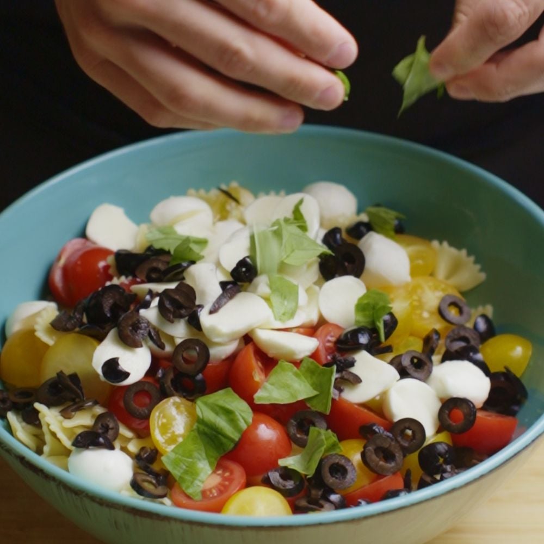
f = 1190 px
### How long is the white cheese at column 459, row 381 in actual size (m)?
Approximately 0.025 meters

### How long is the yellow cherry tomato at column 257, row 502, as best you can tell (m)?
Approximately 0.023 meters

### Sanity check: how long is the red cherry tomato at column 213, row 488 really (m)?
Approximately 0.029 meters

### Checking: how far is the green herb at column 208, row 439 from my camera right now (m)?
Approximately 0.461 meters

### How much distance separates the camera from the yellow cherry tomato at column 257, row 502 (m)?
Approximately 0.439 meters

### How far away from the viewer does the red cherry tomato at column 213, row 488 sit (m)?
Approximately 0.452 meters

